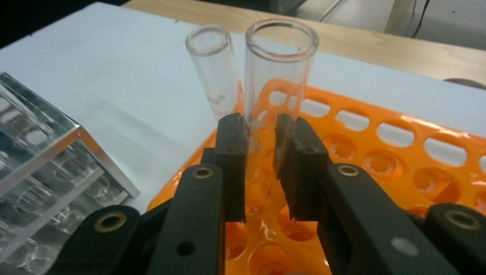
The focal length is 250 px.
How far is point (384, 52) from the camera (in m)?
0.289
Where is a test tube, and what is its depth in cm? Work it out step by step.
Location: (208, 41)
Edge pixels: (203, 26), (233, 112)
Apparent span = √((233 - 203)² + (112 - 26)²) = 91 px
Real span ≈ 3.1 cm
Depth = focal length · real span / apparent span = 250 · 3.1 / 91 = 8.5 cm
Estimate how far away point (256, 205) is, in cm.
11.3
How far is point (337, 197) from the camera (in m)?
0.066
